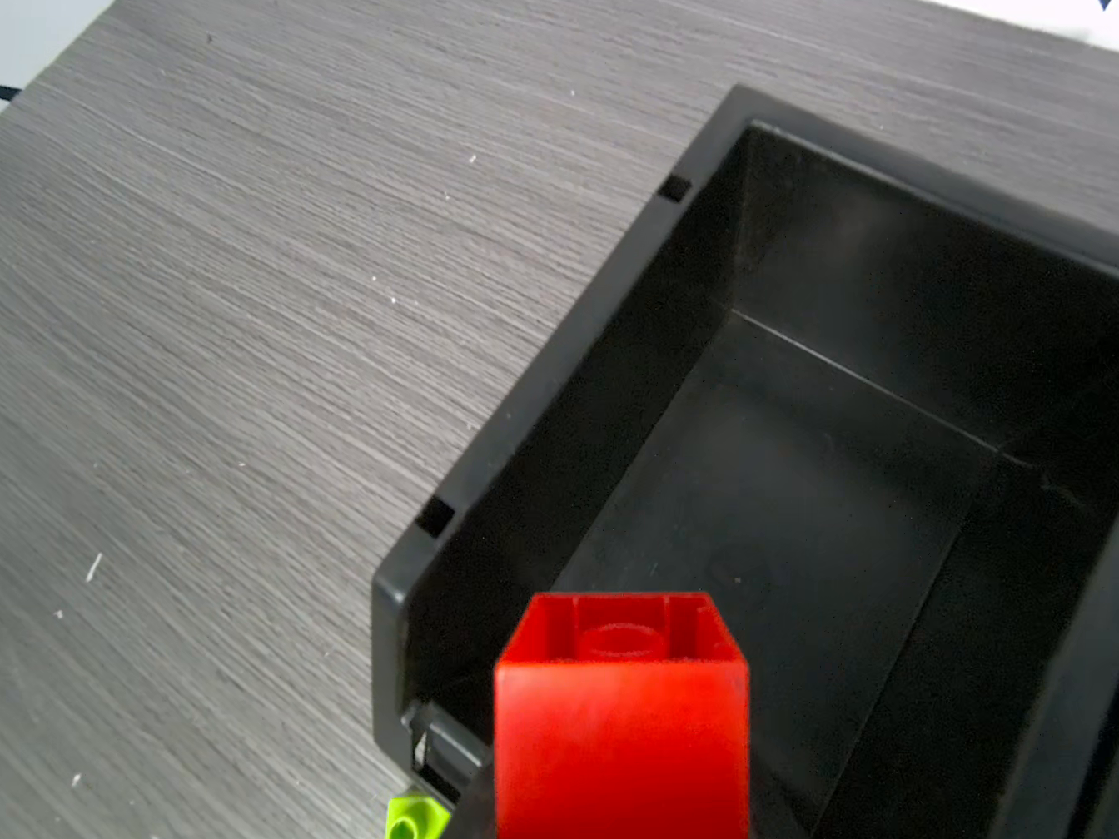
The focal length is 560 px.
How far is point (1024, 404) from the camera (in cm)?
15.5
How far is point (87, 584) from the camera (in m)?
0.21
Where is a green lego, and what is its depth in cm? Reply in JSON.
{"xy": [417, 820], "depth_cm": 15.8}
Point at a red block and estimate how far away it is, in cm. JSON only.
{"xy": [622, 671], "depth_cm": 7.3}
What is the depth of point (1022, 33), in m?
0.24
